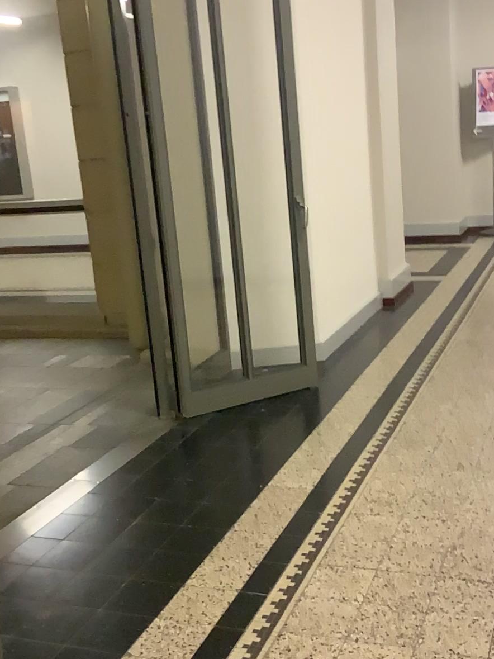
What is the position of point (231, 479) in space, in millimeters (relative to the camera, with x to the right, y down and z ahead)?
(-68, 641, 3830)

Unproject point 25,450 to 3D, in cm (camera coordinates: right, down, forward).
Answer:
(-106, 58, 430)

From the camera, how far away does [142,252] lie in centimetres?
452

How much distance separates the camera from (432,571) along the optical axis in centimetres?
290

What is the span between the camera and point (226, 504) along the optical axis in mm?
3593

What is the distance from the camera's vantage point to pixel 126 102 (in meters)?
4.30

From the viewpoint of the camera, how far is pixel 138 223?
14.7 ft

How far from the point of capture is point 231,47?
4.50m

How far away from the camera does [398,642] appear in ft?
8.32

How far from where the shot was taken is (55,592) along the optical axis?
9.78ft

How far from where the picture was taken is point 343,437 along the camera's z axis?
4148mm

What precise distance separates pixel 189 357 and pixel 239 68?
5.08 feet

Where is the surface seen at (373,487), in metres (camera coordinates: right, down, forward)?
(0.51, 0.64, 3.60)
